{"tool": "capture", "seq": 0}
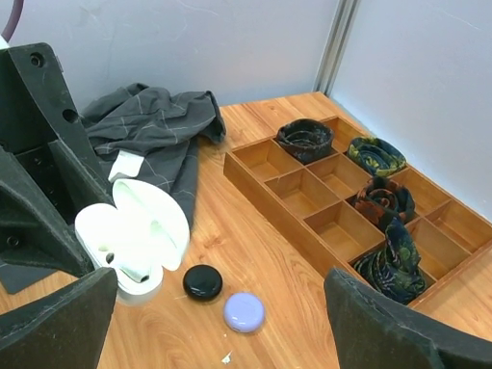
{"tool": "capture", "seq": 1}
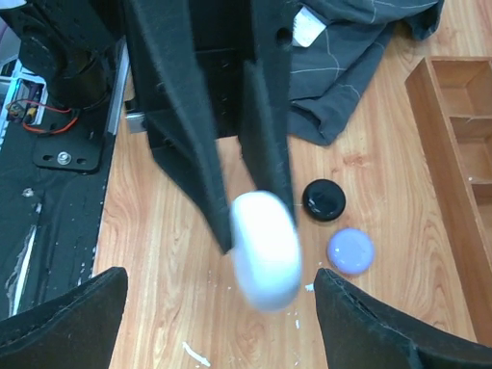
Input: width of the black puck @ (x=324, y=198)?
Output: 4.7 centimetres
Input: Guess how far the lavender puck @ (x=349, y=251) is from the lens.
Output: 39.4 centimetres
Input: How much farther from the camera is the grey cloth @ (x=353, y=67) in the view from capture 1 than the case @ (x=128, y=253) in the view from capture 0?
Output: 31.7 centimetres
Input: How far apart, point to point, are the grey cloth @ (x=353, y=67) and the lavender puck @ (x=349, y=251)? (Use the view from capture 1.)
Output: 24.5 centimetres
